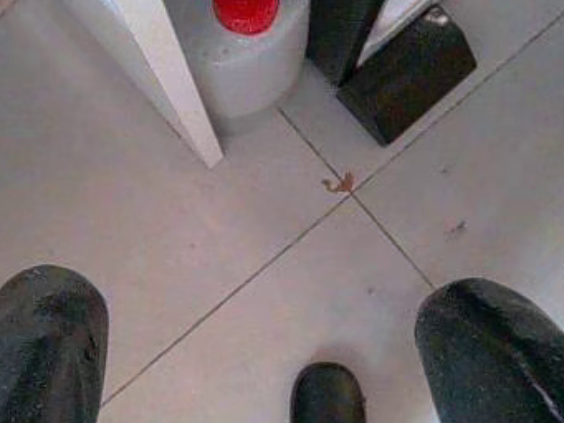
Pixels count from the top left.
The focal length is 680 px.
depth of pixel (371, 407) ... 645 mm
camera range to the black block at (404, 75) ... 634 mm
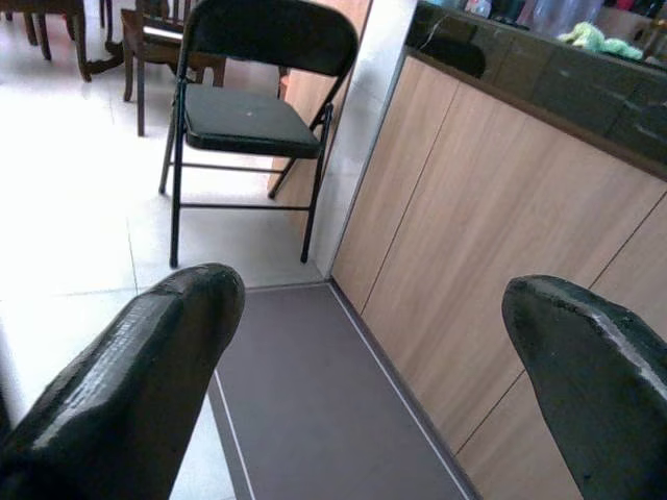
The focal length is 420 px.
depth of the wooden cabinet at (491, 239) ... 874 mm
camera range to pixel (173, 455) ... 74 mm
